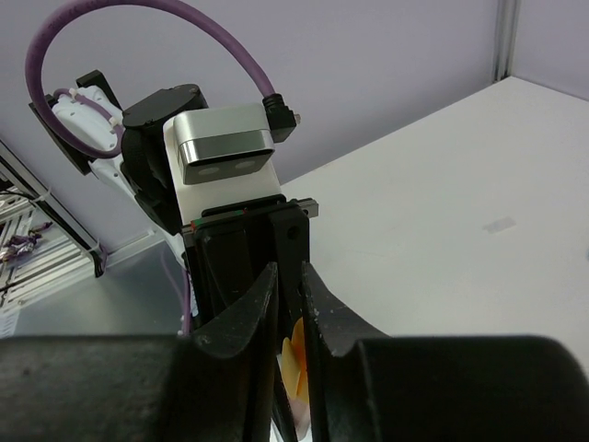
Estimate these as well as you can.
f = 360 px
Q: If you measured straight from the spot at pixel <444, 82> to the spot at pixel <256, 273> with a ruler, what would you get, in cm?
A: 82.7 centimetres.
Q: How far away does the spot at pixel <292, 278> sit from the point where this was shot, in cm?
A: 19.5 centimetres.
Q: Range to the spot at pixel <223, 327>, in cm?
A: 8.4 centimetres.
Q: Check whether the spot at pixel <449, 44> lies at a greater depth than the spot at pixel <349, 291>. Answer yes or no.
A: Yes.
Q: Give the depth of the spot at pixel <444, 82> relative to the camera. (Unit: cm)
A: 84.2 centimetres.
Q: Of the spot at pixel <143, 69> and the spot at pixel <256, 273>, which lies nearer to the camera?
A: The spot at pixel <256, 273>.
